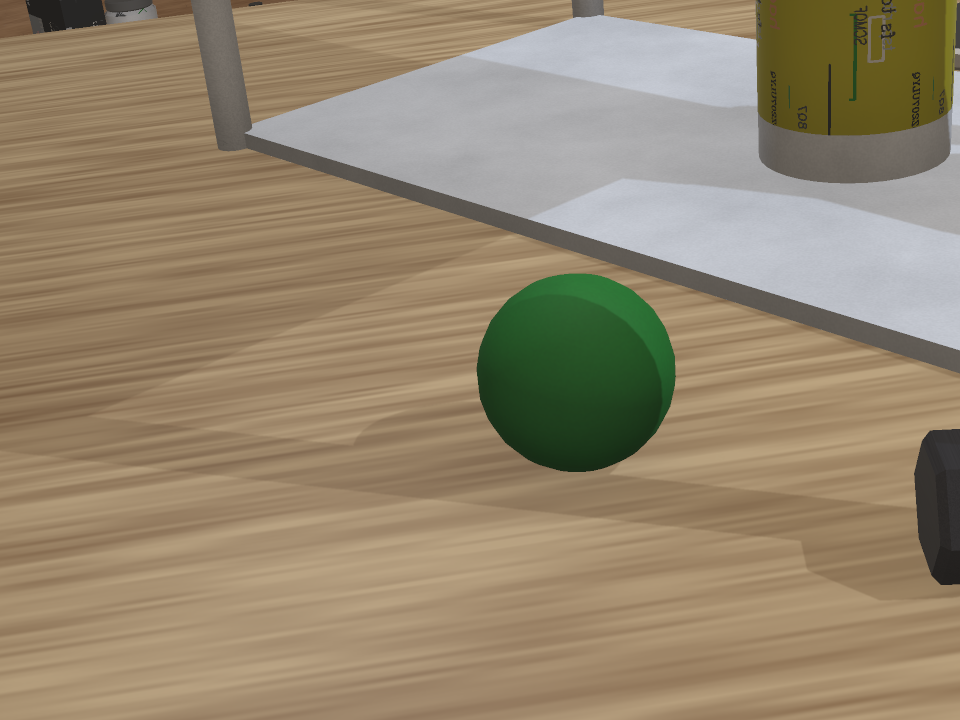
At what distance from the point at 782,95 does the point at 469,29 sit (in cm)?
26.7

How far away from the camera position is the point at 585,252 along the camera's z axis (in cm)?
44.0

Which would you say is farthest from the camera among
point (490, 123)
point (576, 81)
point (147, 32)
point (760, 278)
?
point (147, 32)

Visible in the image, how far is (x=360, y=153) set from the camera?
1.728ft

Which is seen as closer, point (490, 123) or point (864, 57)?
point (864, 57)

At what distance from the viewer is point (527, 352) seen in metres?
0.309

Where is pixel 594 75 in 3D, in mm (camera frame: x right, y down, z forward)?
(44, -110, 584)

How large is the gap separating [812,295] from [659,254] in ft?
0.165

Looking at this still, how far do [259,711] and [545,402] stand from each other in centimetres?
8.5

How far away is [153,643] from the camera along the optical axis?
0.950ft

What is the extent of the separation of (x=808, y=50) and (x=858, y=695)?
0.239 meters

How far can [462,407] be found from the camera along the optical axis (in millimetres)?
363

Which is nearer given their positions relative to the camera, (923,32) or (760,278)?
(760,278)

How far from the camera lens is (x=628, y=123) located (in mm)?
527

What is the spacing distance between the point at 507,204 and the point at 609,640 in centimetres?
21.6

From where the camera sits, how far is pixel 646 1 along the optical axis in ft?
2.320

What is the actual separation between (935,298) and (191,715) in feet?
0.697

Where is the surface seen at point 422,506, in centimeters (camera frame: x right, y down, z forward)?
(-1.2, 3.1, 32.4)

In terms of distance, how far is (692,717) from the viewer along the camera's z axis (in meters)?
0.255

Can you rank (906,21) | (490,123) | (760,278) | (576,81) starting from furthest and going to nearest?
(576,81), (490,123), (906,21), (760,278)

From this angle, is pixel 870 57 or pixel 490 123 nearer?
pixel 870 57

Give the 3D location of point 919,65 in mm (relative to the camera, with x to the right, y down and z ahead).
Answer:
(128, -86, 440)

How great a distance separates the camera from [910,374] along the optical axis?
1.166 feet
